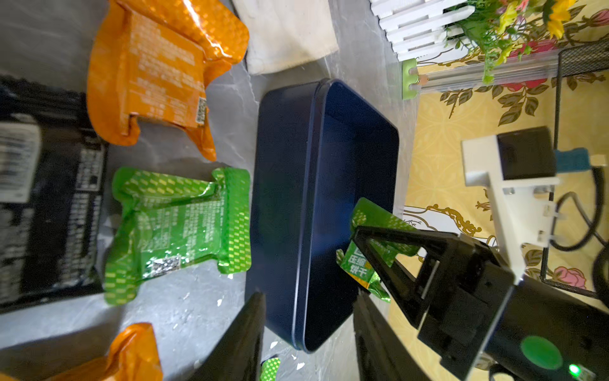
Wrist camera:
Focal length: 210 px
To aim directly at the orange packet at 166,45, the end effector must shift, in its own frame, up.
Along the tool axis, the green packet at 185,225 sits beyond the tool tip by 3.3 cm.
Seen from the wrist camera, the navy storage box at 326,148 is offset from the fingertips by 2.4 cm right.
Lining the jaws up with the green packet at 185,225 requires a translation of 6.7 cm left and 1.6 cm up.
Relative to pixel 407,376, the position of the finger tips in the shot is higher.
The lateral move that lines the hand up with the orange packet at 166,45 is 6.8 cm left.
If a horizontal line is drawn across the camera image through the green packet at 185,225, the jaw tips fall below it.
